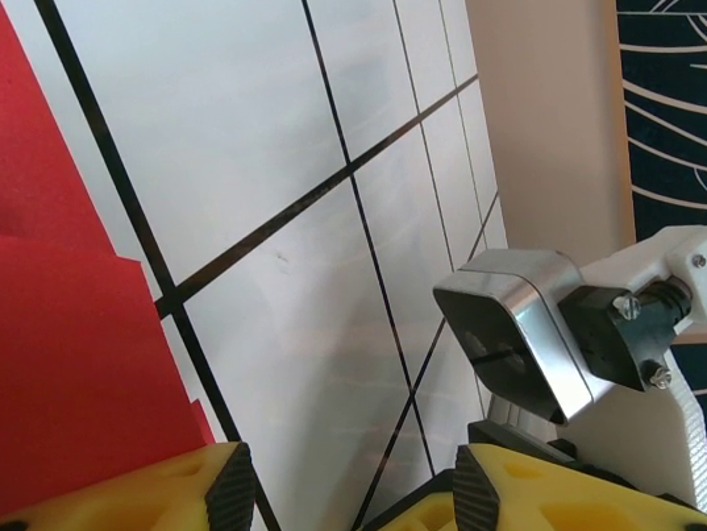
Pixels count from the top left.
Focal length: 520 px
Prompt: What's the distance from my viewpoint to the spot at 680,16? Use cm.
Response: About 43.5 cm from the camera.

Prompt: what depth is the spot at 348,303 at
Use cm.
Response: The spot at 348,303 sits about 17.8 cm away.

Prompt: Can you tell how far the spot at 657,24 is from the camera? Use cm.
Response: About 44.1 cm.

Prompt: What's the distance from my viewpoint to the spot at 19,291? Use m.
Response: It's about 0.072 m away.

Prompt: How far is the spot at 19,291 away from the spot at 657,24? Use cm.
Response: Straight line: 52.0 cm.

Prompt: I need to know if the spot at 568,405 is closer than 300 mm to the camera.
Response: Yes

